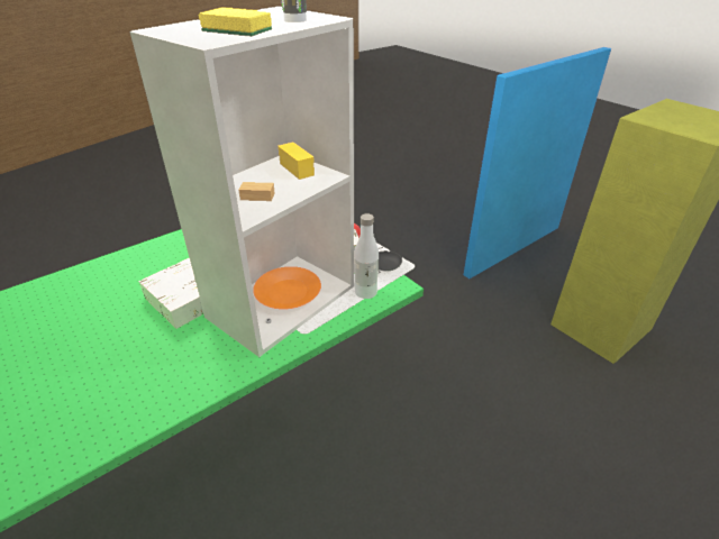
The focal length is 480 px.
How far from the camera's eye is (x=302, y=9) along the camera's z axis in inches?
33.80

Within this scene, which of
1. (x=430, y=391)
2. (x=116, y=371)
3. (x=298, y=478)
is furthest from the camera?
(x=430, y=391)

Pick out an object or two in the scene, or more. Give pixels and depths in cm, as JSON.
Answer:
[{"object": "bottle", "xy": [366, 261], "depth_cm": 117.8}, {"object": "block", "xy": [256, 191], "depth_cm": 97.7}, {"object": "bowl", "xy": [389, 261], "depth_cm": 138.0}]

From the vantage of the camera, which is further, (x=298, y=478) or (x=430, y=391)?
(x=430, y=391)

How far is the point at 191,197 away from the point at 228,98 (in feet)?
0.762

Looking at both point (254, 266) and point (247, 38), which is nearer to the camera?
point (247, 38)

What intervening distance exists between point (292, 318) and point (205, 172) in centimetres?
44.7

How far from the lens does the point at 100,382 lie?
1.030 metres

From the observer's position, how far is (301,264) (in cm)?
135.1

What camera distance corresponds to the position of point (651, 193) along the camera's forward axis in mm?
1654

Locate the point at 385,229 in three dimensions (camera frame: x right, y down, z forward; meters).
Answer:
(0.161, -0.243, 2.896)

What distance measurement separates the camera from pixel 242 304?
101.5 cm

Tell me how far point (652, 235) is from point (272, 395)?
5.064 ft

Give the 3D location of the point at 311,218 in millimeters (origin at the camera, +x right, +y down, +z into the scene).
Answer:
(-126, -134, 1252)

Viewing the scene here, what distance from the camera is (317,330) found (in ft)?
3.800

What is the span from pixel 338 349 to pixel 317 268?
848mm

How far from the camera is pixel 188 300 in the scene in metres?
1.158

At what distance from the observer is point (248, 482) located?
1615 millimetres
